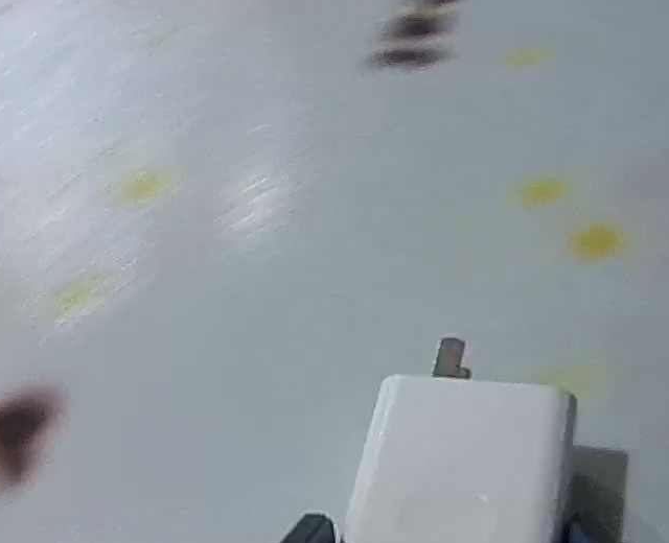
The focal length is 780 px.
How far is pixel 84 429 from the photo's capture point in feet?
0.69

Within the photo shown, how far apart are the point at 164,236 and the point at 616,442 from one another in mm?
154

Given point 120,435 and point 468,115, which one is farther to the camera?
point 468,115

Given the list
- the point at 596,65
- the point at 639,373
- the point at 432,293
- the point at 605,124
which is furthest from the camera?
the point at 596,65

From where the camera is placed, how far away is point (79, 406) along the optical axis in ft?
0.71

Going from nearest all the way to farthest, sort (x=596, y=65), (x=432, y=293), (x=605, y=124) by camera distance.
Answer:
(x=432, y=293), (x=605, y=124), (x=596, y=65)

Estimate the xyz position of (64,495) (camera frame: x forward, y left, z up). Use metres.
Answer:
(0.198, 0.075, -0.059)

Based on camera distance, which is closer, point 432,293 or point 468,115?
point 432,293

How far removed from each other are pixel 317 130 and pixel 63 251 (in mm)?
98

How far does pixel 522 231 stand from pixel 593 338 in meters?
0.04

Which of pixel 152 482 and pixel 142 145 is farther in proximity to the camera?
pixel 142 145

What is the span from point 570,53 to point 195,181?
0.15 m

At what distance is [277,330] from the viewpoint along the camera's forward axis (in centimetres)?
21.9

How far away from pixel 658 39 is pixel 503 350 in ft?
0.53

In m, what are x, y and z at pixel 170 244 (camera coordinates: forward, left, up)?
(0.249, 0.053, 0.009)

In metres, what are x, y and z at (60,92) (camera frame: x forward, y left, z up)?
(0.326, 0.123, 0.080)

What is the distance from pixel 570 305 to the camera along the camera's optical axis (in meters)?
0.21

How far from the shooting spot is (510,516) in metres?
0.12

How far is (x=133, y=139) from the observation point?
29.1cm

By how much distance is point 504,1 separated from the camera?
0.31 meters

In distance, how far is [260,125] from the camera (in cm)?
28.1

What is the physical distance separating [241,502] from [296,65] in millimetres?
180

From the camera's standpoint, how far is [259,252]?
0.24 metres
